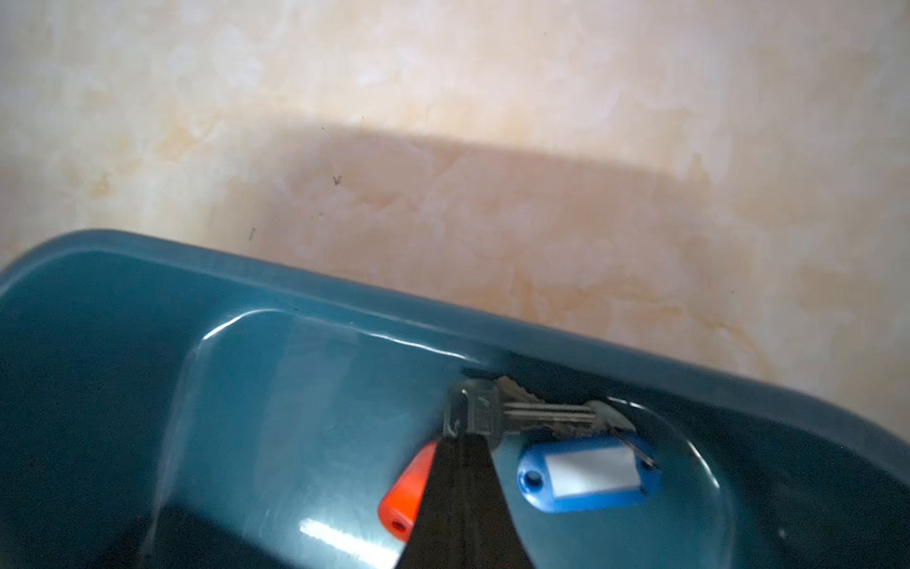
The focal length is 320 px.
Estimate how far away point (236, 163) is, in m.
0.158
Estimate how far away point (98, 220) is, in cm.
16.9
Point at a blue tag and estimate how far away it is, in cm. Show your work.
Location: (579, 475)
Edge pixels: (517, 481), (656, 466)
Apparent size = √((656 - 517)² + (481 - 466)²) = 140 px
Real size ≈ 4.5 cm
Distance = focal length · real size / apparent size = 320 · 4.5 / 140 = 10.3 cm
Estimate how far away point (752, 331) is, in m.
0.115
